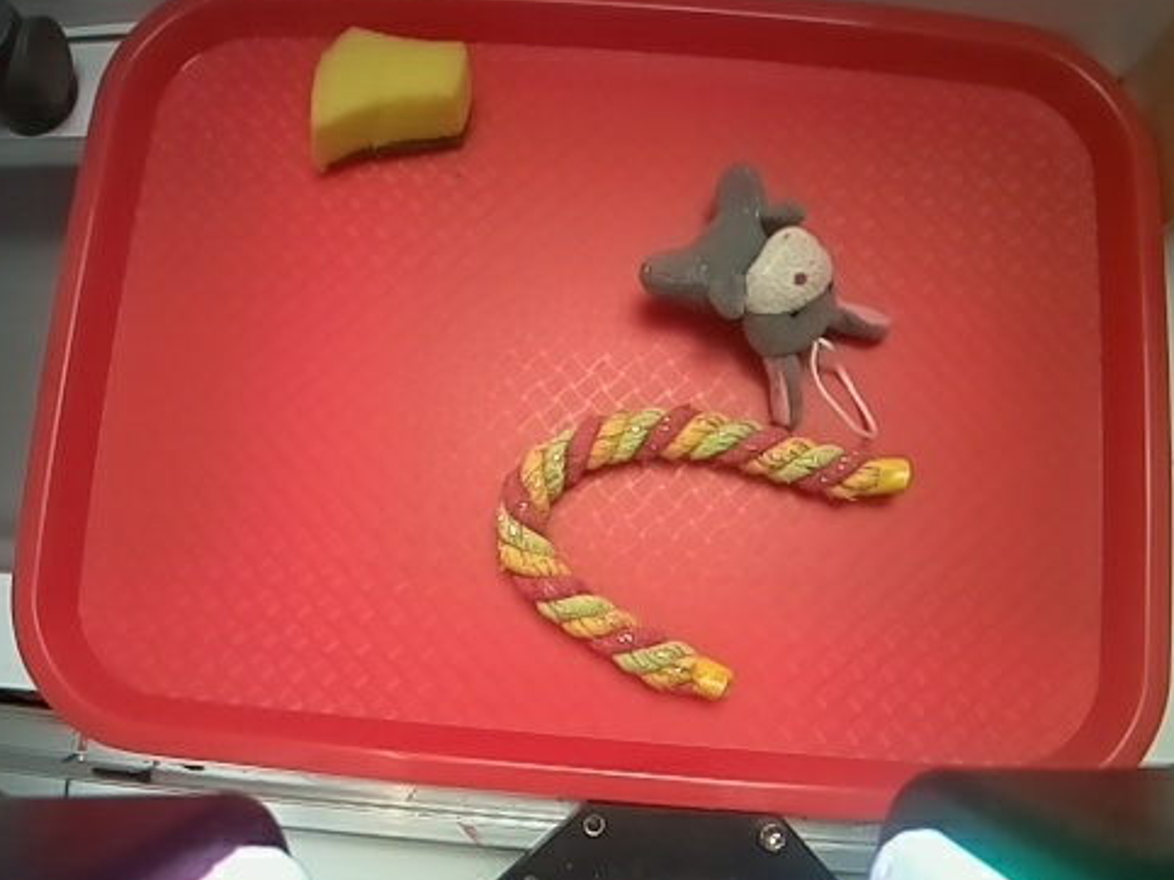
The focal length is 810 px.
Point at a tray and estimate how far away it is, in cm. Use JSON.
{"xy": [305, 647], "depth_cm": 30.0}
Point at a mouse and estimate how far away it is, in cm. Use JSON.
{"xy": [764, 283], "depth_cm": 27.2}
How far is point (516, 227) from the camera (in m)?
0.31
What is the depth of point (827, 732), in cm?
28.6
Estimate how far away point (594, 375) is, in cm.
30.1
